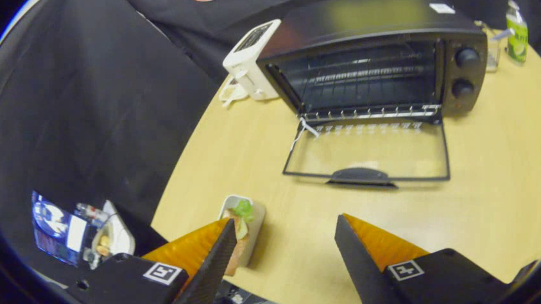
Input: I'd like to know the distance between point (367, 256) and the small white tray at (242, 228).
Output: About 24.2 centimetres.
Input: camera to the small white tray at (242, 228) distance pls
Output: About 29.6 centimetres.
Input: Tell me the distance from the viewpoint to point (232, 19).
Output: About 61.9 centimetres.
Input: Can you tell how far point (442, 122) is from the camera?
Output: About 25.4 centimetres.
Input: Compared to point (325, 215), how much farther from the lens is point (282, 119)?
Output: About 19.3 centimetres.
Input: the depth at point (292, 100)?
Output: About 37.0 centimetres.
